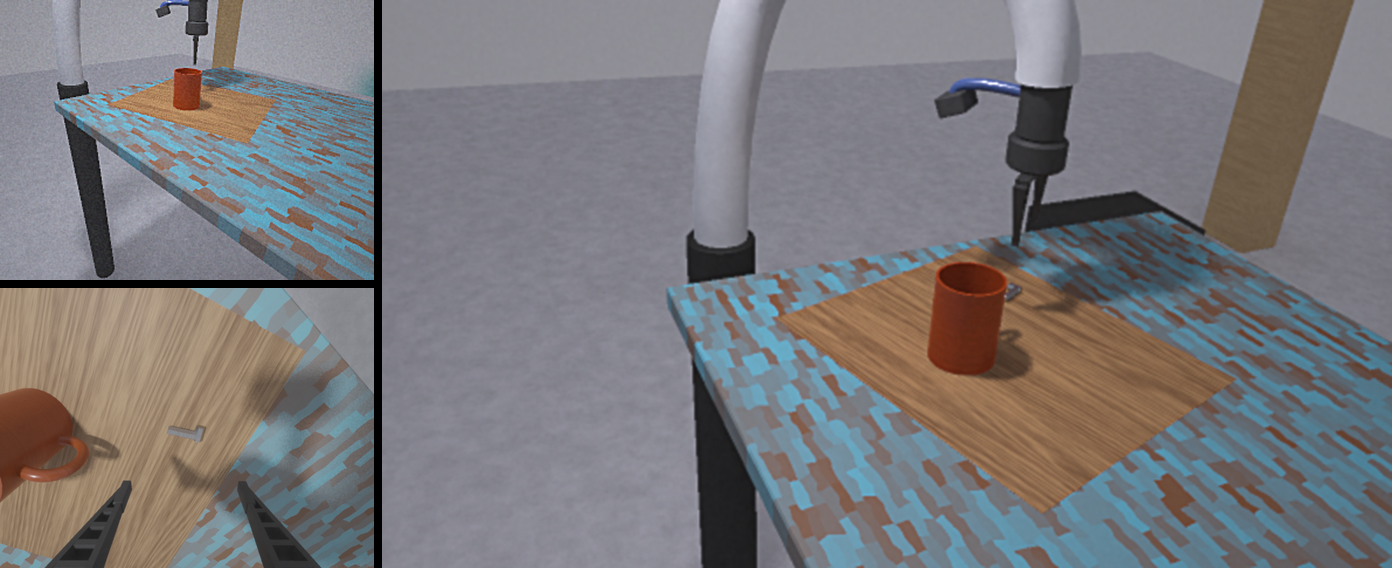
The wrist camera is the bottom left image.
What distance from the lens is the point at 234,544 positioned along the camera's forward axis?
304 mm

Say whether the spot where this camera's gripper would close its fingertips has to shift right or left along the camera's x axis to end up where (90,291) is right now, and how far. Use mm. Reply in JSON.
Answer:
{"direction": "left", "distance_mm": 82}

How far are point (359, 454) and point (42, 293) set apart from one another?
1.192 feet

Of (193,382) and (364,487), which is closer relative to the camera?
(193,382)

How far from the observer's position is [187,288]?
18.5 centimetres

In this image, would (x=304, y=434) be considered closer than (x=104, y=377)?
No

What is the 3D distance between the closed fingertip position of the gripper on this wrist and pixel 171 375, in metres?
0.111

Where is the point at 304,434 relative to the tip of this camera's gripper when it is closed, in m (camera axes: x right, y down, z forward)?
(0.132, -0.035, 0.081)

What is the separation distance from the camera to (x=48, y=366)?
0.211 meters

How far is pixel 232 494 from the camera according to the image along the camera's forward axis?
270 millimetres

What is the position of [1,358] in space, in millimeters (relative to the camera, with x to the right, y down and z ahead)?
(-180, -68, 208)

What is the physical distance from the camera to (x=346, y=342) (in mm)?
1062

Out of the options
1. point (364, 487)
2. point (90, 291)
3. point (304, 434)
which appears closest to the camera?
point (90, 291)

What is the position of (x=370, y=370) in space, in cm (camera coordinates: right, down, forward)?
(94.9, -30.1, 111.0)

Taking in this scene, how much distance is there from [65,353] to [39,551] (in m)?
0.290

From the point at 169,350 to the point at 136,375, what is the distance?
1.61 inches

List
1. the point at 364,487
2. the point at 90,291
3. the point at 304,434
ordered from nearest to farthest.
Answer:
the point at 90,291 → the point at 304,434 → the point at 364,487

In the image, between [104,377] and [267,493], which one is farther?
[267,493]

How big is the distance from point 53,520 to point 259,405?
11.88 inches

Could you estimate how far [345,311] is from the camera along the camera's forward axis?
1.009 metres

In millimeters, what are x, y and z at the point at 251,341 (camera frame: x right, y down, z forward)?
(61, -81, 201)

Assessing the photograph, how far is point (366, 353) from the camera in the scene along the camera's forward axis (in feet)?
3.542

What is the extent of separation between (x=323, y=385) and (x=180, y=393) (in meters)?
0.144

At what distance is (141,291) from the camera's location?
0.610ft

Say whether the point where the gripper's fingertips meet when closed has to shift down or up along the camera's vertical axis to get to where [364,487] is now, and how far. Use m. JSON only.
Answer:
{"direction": "down", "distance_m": 0.032}

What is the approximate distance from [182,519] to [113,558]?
0.417 feet

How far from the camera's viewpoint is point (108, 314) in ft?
0.633
